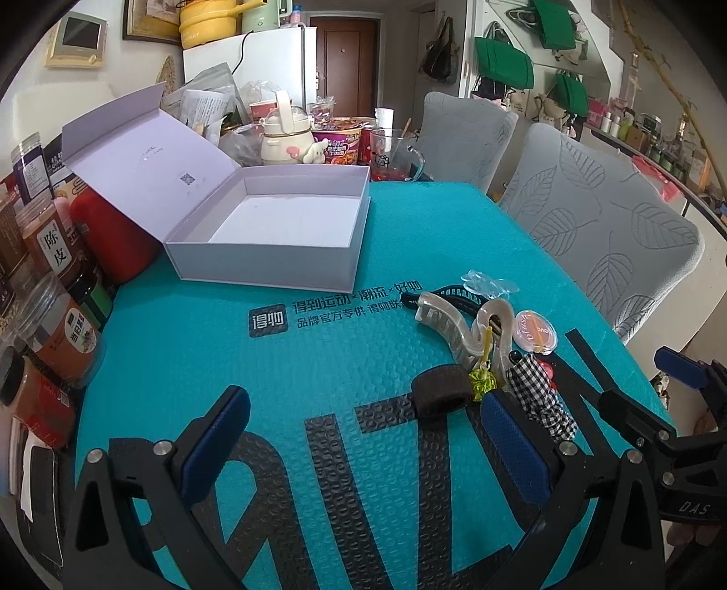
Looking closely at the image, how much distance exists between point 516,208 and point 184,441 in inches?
24.82

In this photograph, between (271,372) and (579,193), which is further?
(579,193)

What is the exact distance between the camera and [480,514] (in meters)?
0.14

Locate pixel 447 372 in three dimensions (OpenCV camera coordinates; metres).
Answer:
(0.059, 0.045, 0.182)

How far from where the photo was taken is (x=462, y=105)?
710 millimetres

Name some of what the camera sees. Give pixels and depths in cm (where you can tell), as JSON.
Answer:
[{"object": "pale lilac box", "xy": [272, 236], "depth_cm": 35.1}, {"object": "glass mug", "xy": [395, 154]}, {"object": "brown door", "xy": [345, 59]}, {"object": "white fridge", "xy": [272, 59]}, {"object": "teal bubble-textured mat", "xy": [272, 363], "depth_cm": 22.7}, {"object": "red container", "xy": [113, 236]}]

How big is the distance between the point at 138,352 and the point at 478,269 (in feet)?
1.32

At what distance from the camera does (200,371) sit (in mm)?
215

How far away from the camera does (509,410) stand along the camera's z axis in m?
0.09

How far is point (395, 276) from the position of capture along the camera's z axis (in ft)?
1.01

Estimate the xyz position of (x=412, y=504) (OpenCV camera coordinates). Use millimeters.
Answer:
(34, 133, 151)

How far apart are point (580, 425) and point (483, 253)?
0.815ft

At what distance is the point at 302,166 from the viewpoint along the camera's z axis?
39.4cm

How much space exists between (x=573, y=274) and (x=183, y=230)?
2.033 feet

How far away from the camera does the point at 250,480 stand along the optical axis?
0.515 ft

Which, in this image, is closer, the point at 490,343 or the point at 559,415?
the point at 559,415

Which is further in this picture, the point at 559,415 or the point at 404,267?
the point at 404,267

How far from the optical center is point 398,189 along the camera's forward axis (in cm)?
44.5
